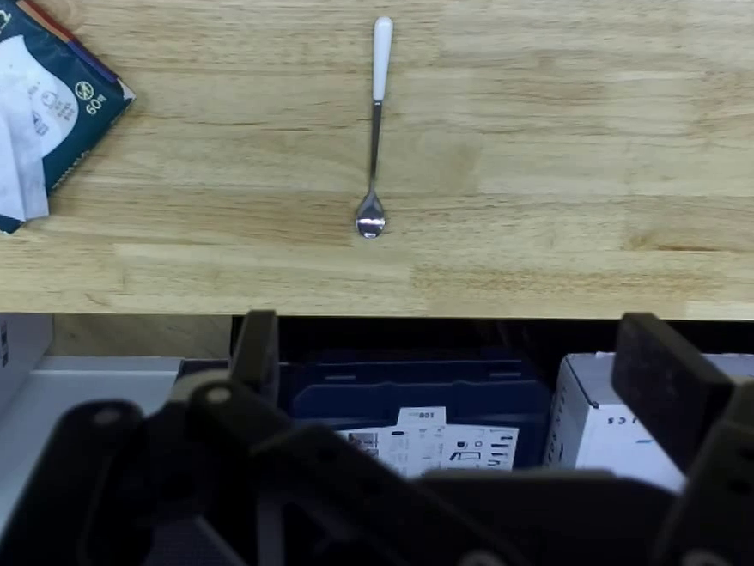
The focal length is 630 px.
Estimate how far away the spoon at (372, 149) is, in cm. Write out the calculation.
Real size ≈ 17.2 cm
Endpoints: (369, 238), (378, 19)
Size in the image = √((378 - 369)² + (238 - 19)²) = 219 px
Distance from the camera = focal length · real size / size in the image = 630 · 17.2 / 219 = 49.5 cm
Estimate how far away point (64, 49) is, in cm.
45.3
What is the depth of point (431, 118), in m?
0.502
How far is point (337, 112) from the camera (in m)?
0.499
